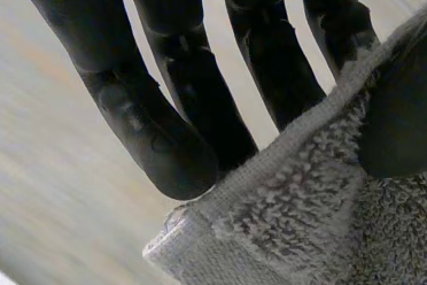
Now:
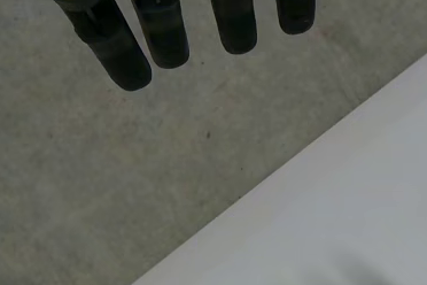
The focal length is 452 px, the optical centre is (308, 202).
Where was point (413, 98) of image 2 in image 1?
out of view
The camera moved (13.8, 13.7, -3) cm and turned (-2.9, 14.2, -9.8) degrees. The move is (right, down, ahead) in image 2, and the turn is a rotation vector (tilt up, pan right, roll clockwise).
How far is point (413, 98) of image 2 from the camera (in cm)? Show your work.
Match in image 1: out of view, so can't triangulate
Estimated depth ≈ 55.5 cm
